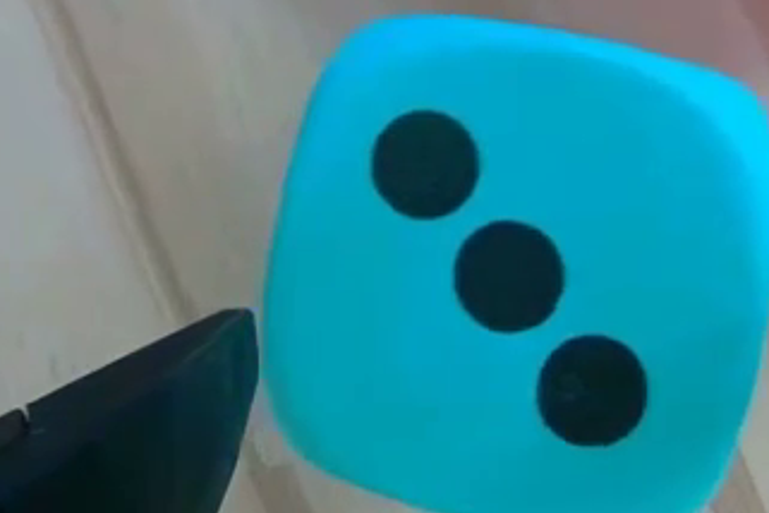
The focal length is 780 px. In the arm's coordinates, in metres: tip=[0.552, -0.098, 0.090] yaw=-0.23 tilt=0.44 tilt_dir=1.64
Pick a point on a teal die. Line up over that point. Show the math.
Teal die: pixel (533, 216)
Where the gripper would land: (560, 340)
Error right in the picture ≈ -0.004 m
Error up in the picture ≈ 0.018 m
Picture right, in the arm's axes = (cos(yaw), sin(yaw)) = (cos(-0.23), sin(-0.23)) = (0.974, -0.228)
Picture up, in the arm's axes = (-sin(yaw), cos(yaw)) = (0.228, 0.974)
Move = error right × picture right + error up × picture up = -0.004 × (0.974, -0.228) + 0.018 × (0.228, 0.974) = (0.000, 0.018) m
New position = tip + move = (0.552, -0.098) + (0.000, 0.018) = (0.552, -0.080) m
Length of the move = √(0.000² + 0.018²) = 0.018 m
Lined up to begin with (within 0.02 m)? 0.018 < 0.02, so yes
